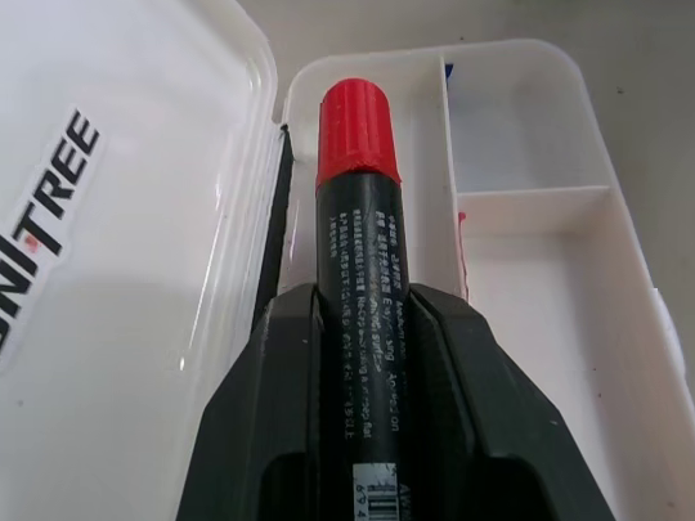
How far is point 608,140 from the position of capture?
14.9 cm

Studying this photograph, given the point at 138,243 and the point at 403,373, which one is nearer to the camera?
the point at 403,373

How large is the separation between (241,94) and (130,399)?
0.10 m

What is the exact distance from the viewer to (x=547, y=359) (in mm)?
114

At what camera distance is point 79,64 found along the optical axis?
0.10 m

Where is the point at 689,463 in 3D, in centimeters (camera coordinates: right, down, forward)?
(6.5, 3.9, 9.8)

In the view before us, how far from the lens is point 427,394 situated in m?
0.07

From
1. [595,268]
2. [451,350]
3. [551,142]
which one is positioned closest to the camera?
[451,350]

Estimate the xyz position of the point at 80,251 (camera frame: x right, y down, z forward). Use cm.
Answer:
(-5.0, -0.2, 9.2)

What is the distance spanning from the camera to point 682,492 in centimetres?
9.6

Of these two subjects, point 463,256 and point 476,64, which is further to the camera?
point 476,64

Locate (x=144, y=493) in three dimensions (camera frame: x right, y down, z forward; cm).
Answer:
(-3.6, 4.1, 8.7)

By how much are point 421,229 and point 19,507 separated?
4.09 inches

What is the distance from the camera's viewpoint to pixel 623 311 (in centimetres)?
11.5

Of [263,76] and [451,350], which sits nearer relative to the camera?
[451,350]

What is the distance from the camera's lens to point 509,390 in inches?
2.57

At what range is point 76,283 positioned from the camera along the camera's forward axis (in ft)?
0.29

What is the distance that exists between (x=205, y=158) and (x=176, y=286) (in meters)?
0.04

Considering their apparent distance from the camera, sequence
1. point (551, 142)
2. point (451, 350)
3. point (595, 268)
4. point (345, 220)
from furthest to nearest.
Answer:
1. point (551, 142)
2. point (595, 268)
3. point (345, 220)
4. point (451, 350)

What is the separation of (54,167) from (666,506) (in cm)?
13.0

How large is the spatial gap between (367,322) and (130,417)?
4.7cm

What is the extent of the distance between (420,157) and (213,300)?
75 millimetres

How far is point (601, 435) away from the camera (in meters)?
0.10
